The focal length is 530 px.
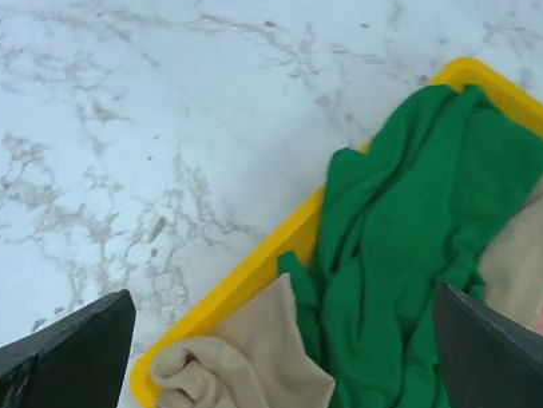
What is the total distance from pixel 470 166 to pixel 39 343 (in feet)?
1.120

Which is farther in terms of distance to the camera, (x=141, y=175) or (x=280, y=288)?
(x=141, y=175)

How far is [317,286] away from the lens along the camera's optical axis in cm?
36.9

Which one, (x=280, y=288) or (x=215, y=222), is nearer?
(x=280, y=288)

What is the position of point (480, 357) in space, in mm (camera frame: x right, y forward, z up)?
(45, 110, -33)

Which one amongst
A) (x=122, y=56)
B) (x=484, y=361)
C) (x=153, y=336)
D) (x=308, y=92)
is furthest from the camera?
(x=122, y=56)

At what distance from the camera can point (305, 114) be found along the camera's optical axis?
0.495 meters

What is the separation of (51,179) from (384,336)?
337mm

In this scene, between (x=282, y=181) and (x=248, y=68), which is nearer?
(x=282, y=181)

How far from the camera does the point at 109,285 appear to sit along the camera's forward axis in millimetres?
444

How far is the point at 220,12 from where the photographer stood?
551mm

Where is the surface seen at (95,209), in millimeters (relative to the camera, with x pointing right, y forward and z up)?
(-157, 474, -5)

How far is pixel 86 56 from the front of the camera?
0.542 metres

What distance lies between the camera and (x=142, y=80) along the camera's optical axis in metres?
0.525

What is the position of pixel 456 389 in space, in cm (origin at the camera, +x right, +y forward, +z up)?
(4.6, 12.5, -4.6)

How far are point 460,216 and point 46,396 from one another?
0.343 meters

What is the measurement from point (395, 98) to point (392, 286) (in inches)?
8.70

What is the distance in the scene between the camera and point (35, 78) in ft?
1.763

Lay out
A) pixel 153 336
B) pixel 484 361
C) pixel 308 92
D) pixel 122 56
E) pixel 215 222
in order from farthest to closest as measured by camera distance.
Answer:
pixel 122 56
pixel 308 92
pixel 215 222
pixel 153 336
pixel 484 361

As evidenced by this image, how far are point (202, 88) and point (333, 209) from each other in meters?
0.211

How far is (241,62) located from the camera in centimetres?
52.4

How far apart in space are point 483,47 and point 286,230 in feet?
0.939

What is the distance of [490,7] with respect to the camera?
0.526m
